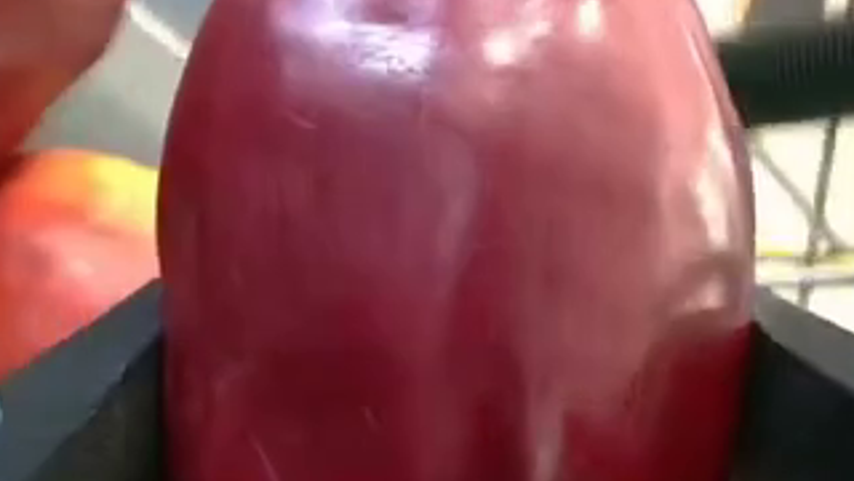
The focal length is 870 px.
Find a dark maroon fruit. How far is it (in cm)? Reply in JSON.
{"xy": [455, 260], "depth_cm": 7.1}
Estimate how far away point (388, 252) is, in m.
0.071
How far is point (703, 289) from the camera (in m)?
0.080
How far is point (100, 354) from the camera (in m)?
0.082
